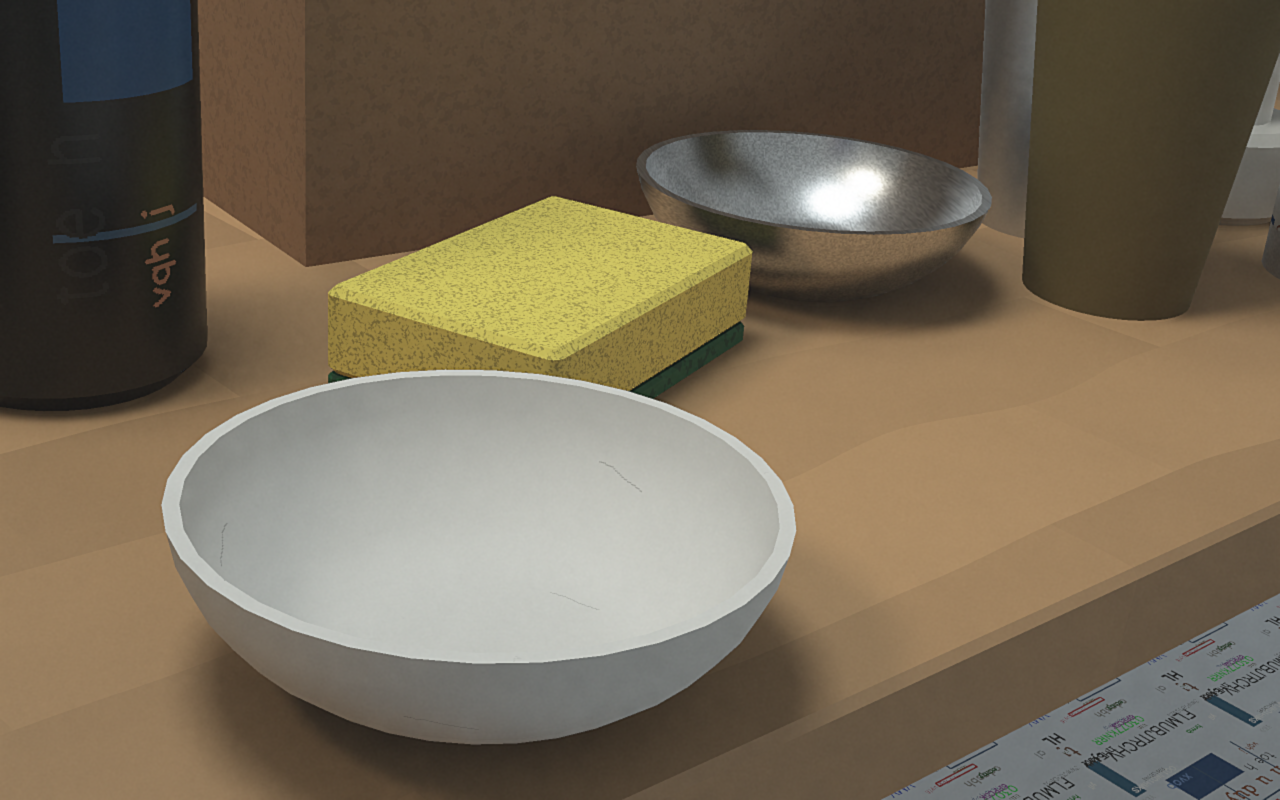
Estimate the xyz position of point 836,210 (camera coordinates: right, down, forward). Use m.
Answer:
(0.066, -0.064, 0.570)

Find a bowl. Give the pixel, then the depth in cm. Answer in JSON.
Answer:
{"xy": [818, 199], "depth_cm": 57.3}

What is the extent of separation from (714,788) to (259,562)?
3.82 inches

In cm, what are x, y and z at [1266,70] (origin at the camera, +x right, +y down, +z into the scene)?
(18.4, -9.7, 49.6)

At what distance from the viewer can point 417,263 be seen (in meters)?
0.44

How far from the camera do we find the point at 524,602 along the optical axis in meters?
0.33

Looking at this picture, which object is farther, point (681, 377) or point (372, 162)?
point (372, 162)

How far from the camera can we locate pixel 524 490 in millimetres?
358

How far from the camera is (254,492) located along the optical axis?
1.085 feet

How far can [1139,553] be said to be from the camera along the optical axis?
15.06 inches

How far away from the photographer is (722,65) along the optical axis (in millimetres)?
581

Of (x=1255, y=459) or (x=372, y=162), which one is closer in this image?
(x=1255, y=459)

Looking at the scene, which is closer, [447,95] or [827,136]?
[447,95]

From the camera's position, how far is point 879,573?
36.5 centimetres

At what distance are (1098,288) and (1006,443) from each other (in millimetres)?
111

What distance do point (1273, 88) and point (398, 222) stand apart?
1.089 ft

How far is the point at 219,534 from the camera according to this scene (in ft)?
1.04

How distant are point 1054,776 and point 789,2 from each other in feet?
4.83
